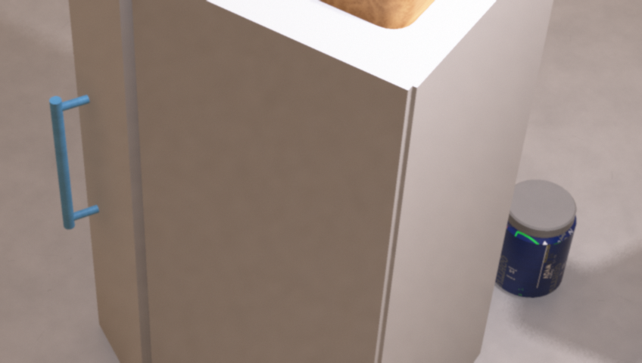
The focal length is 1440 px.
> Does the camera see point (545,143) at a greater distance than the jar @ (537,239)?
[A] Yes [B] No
A
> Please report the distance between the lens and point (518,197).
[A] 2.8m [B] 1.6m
B
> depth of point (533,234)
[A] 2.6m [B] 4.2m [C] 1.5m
C
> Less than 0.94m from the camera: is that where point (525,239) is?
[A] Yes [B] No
B
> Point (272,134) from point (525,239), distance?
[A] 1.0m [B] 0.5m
B
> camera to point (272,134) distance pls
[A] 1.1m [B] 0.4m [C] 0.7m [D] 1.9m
A
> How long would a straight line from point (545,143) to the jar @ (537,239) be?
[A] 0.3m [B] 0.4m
A
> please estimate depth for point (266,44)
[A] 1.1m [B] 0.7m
A
